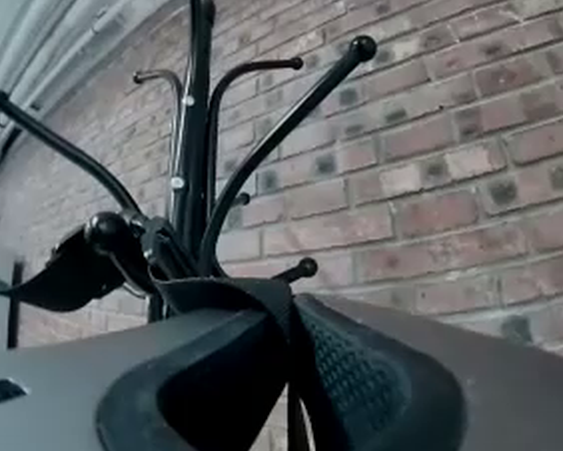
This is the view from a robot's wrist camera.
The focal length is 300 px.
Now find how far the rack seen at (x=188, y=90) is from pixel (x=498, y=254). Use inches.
16.7 inches.

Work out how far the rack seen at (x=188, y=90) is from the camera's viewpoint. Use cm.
27.9 centimetres.

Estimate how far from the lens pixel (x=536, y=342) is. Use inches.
12.3 inches.

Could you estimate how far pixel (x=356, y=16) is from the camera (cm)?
50.8 centimetres.

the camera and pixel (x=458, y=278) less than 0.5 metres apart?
Yes.

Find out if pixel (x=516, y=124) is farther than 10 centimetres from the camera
Yes.

